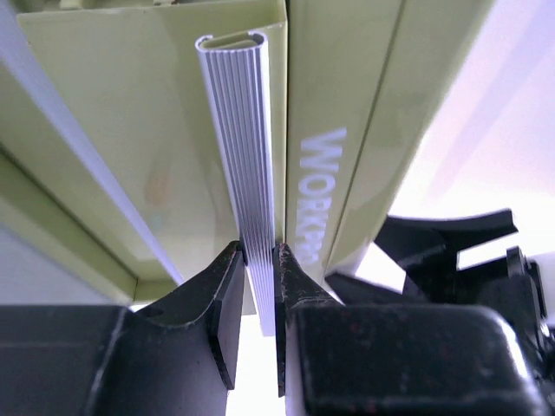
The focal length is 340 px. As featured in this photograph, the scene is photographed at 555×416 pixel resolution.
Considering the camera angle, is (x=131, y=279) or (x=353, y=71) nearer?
(x=353, y=71)

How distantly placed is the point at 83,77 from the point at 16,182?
9.4cm

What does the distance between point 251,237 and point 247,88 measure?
63 millimetres

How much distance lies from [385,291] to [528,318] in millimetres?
81

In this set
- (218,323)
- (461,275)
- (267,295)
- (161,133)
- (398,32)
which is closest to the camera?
(218,323)

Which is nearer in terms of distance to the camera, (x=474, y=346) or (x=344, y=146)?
(x=474, y=346)

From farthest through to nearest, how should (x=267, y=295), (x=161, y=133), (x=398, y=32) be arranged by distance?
(x=267, y=295)
(x=161, y=133)
(x=398, y=32)

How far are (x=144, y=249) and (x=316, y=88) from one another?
0.188m

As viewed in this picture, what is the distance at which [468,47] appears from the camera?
0.103 m

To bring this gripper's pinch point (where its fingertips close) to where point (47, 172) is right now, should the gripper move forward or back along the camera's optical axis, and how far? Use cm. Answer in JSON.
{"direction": "forward", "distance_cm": 2.0}

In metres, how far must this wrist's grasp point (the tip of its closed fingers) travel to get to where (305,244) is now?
0.069

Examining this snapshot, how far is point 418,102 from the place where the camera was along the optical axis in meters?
0.121

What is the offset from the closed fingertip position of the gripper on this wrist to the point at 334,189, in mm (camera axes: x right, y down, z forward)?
(36, -27, 13)

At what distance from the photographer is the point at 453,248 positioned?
0.276m

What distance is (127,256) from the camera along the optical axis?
25.6cm

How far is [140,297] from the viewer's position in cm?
29.1

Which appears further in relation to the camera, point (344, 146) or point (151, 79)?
point (344, 146)

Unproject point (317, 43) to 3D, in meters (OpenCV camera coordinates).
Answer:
(0.014, -0.049, 0.100)

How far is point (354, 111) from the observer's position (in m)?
0.123

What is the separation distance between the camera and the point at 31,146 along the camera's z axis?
153 millimetres

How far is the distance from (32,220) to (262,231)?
12.6cm

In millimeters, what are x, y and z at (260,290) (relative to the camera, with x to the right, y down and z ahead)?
(-5, 41, 176)

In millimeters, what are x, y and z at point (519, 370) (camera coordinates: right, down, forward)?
(22, 14, 30)

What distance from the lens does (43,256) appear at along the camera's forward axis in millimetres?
202

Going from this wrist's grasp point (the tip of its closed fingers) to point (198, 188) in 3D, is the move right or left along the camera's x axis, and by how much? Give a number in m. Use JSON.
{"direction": "left", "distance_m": 0.026}

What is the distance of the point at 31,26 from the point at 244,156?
64 millimetres

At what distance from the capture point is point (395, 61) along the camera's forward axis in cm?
10.7
